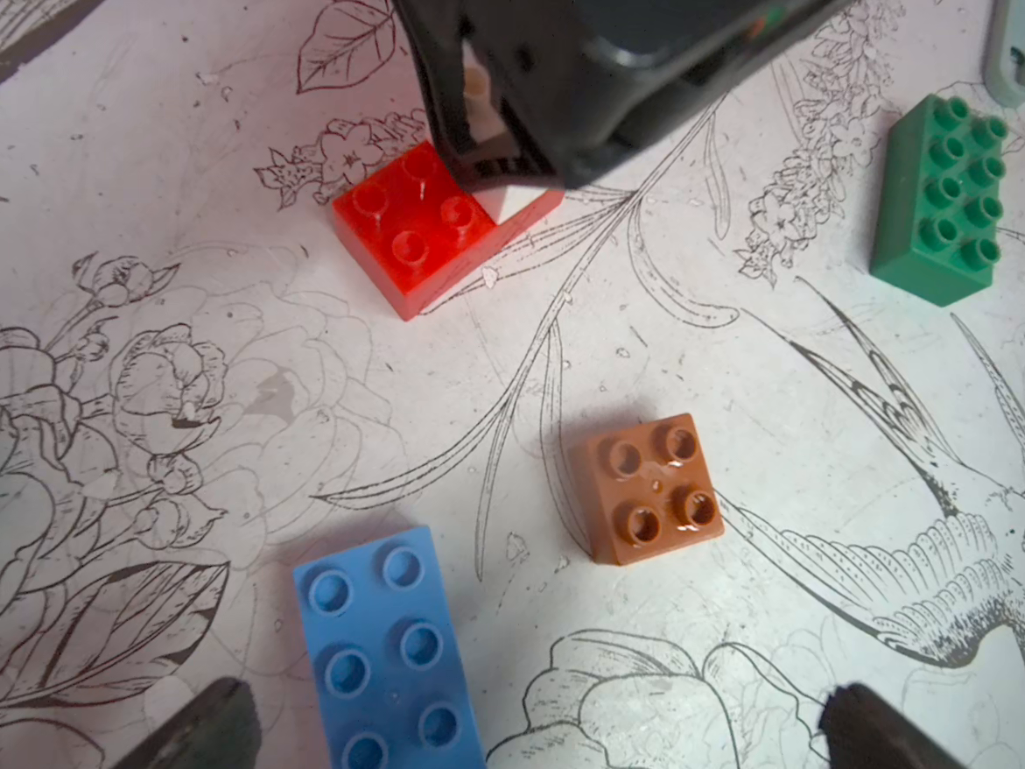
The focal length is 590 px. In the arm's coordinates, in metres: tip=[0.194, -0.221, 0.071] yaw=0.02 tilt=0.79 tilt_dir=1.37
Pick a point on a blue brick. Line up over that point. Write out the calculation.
Blue brick: at (405, 751)
Where the gripper would land: (491, 661)
Offset right in the image ~ -0.021 m
Offset up in the image ~ -0.015 m
Image right, in the arm's axes = (cos(yaw), sin(yaw)) = (cos(0.02), sin(0.02)) = (1.000, 0.020)
Image up, in the arm's axes = (-sin(yaw), cos(yaw)) = (-0.020, 1.000)
Move = offset right * image right + offset up * image up = -0.021 * (1.000, 0.020) + (-0.015) * (-0.020, 1.000) = (-0.021, -0.015) m
Target = tip + move = (0.194, -0.221) + (-0.021, -0.015) = (0.173, -0.236) m
Length of the move = sqrt((-0.021)**2 + (-0.015)**2) = 0.026 m
Lined up already (within 0.02 m)? 0.026 >= 0.02, so no
